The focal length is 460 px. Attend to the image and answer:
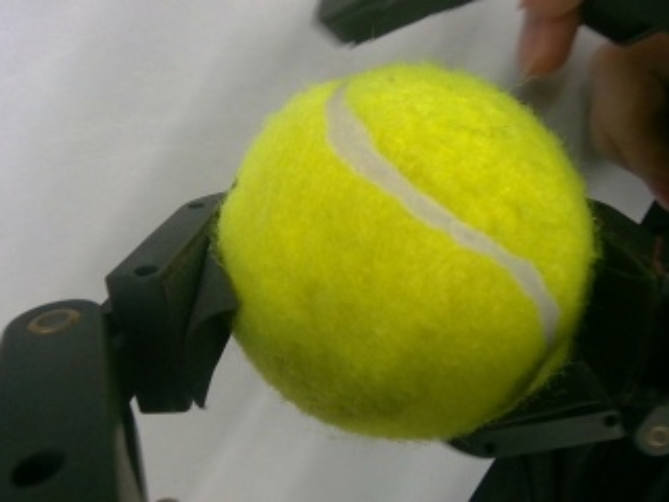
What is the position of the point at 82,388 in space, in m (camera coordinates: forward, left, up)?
(0.060, 0.032, -0.017)

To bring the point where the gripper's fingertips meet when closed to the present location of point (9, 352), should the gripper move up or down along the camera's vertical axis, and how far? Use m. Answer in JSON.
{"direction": "down", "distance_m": 0.019}

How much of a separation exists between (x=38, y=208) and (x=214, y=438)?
0.105m

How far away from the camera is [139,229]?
0.546 feet

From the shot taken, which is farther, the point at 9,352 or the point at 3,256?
the point at 3,256

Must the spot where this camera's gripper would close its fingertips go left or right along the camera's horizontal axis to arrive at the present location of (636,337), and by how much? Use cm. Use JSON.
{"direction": "right", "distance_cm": 3.8}

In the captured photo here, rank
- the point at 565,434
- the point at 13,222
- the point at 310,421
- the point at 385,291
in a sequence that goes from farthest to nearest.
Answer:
the point at 310,421 → the point at 13,222 → the point at 565,434 → the point at 385,291

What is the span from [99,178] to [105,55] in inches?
1.61

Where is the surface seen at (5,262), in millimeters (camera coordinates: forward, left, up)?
(164, 112, -4)

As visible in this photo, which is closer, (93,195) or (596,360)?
(596,360)

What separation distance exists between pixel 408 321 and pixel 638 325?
41mm

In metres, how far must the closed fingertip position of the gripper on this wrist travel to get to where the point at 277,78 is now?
0.086

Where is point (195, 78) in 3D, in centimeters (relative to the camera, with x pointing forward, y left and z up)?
(16.0, 4.7, 5.9)

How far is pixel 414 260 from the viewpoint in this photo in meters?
0.063

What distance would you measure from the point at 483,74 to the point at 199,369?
0.149m

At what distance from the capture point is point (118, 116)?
16.0 cm

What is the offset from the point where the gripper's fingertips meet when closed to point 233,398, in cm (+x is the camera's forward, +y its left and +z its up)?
(7.4, 5.3, -6.2)

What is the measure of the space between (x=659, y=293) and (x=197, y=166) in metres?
0.144

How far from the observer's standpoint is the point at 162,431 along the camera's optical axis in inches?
7.08

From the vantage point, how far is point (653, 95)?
0.464 feet

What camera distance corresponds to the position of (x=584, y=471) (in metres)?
0.204

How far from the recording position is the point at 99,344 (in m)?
0.069

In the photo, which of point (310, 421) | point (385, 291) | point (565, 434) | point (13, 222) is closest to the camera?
point (385, 291)

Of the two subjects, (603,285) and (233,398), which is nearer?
(603,285)

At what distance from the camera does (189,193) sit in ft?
0.546

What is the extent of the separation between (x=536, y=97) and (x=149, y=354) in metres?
0.166

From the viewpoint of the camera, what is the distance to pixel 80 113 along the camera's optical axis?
159 mm
